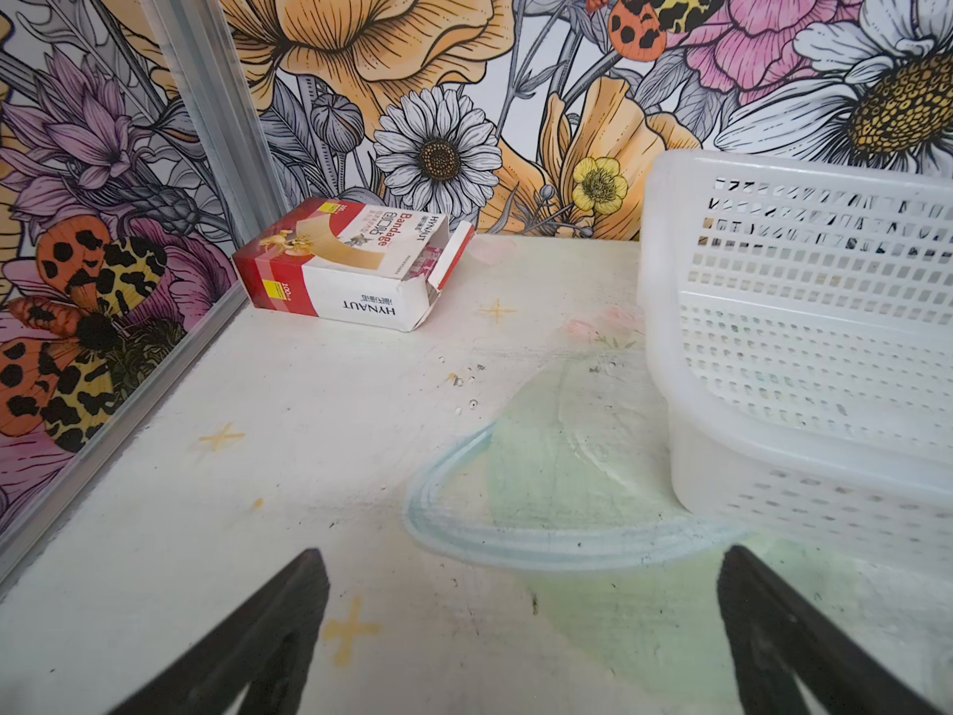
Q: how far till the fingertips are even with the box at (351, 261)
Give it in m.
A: ~0.23 m
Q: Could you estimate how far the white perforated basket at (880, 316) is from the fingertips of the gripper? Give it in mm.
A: ~380 mm
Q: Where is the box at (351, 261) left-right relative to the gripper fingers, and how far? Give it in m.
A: left by 0.13 m
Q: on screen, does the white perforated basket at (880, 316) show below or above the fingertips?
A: above
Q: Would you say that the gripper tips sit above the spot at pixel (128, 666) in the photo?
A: yes
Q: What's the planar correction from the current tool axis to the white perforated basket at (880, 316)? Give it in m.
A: right by 0.29 m and down by 0.04 m
